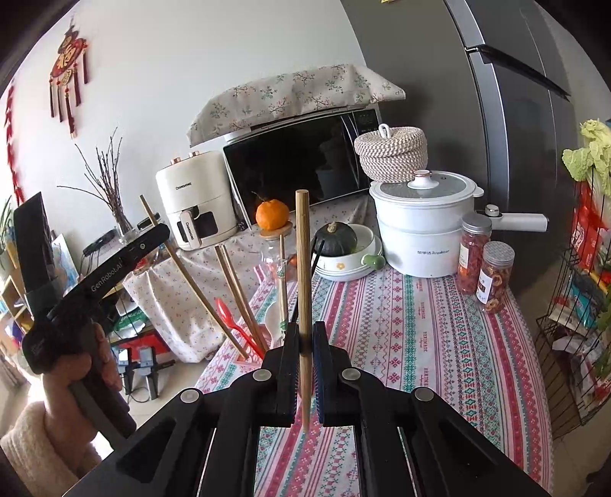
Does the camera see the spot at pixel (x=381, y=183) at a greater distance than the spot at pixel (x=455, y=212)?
yes
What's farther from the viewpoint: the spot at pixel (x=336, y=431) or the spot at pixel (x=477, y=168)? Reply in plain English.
It's the spot at pixel (x=477, y=168).
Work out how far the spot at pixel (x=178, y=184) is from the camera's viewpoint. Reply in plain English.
58.6 centimeters or so.
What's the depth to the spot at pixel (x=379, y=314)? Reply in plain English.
The camera is 41.4 centimeters from the spot at pixel (x=379, y=314).
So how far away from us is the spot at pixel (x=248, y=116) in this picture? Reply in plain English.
I'd say 47.2 centimeters.
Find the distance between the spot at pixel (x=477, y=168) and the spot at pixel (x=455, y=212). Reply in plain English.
It's about 28.8 centimeters.
